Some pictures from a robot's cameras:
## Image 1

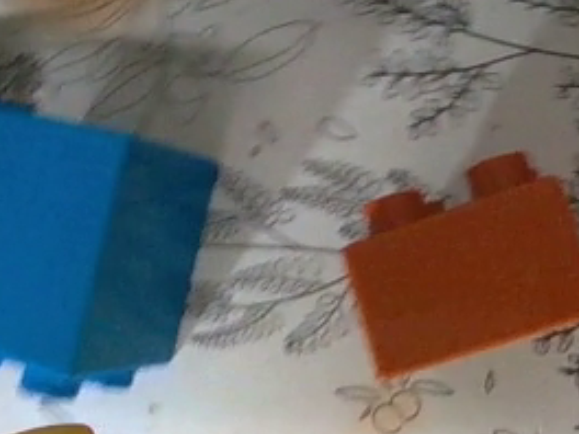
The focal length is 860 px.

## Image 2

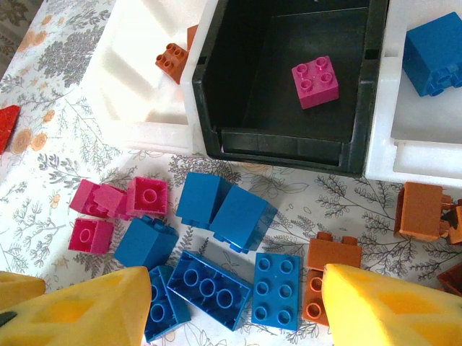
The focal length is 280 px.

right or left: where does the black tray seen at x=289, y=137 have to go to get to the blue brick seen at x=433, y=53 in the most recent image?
Right.
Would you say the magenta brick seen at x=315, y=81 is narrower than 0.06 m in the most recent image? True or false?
True.
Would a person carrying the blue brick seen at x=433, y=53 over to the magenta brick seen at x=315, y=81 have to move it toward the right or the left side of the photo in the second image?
Left.
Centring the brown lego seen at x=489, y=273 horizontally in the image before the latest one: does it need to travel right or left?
Left.
